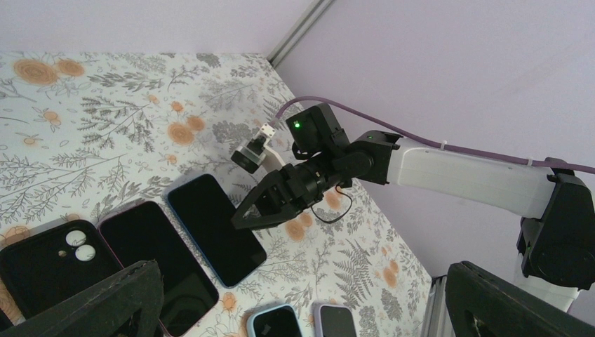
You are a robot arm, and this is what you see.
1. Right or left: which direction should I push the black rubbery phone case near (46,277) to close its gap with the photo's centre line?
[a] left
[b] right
b
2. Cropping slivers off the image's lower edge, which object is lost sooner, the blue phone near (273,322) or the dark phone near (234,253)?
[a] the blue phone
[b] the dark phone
a
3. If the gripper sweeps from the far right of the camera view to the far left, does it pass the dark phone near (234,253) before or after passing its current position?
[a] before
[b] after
b
